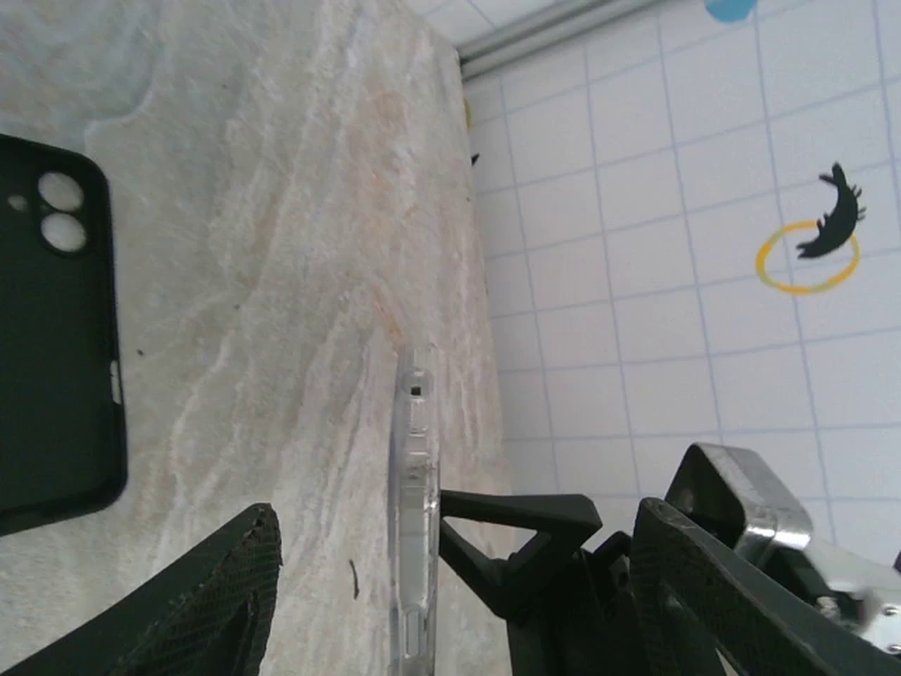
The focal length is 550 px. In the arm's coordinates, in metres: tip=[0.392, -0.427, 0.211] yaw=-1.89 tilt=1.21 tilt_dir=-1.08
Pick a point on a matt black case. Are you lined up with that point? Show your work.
Matt black case: at (49, 338)
Spot straight below the gripper: left of the image
Gap right in the image ≈ 0.016 m
Gap up in the image ≈ 0.065 m
Image right, in the arm's axes = (cos(yaw), sin(yaw)) = (cos(-1.89), sin(-1.89)) = (-0.314, -0.949)
Image up, in the arm's axes = (-sin(yaw), cos(yaw)) = (0.949, -0.314)
Move = gap right × image right + gap up × image up = 0.016 × (-0.314, -0.949) + 0.065 × (0.949, -0.314) = (0.057, -0.036) m
Goal = tip + move = (0.392, -0.427) + (0.057, -0.036) = (0.449, -0.463) m
Distance to move = √(0.057² + (-0.036)²) = 0.067 m
Lined up (within 0.02 m)? 0.067 ≥ 0.02, so no
